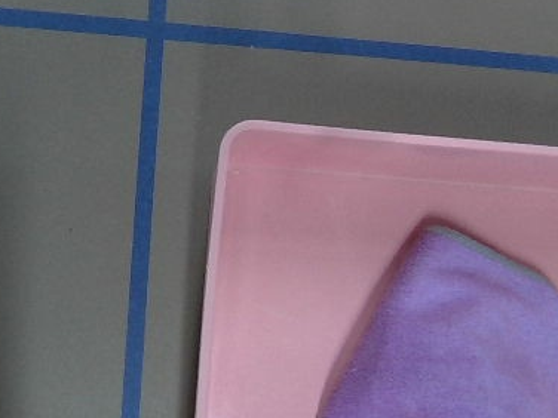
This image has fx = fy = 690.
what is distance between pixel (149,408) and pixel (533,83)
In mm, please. approximately 302 mm
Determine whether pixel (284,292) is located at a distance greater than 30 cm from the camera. yes
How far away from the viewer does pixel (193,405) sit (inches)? approximately 15.4 in
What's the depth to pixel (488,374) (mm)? approximately 402 mm
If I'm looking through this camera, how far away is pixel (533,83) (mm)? approximately 437 mm
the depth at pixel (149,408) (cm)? approximately 38.5 cm
